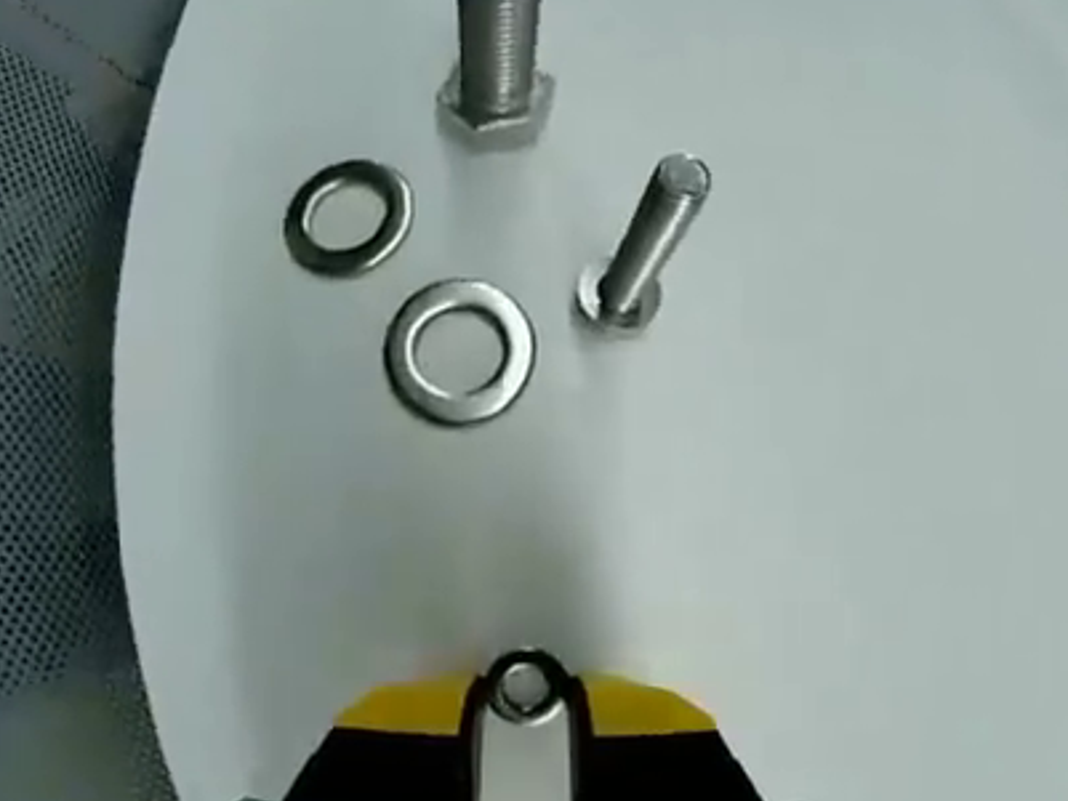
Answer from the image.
### Give the depth of the small washer at x=475, y=405 relative to the camera. (Unit: centimeters)
13.6 cm.

### How much jaw opening does the small washer at x=475, y=405 require (centimeters)?
3.7 cm.

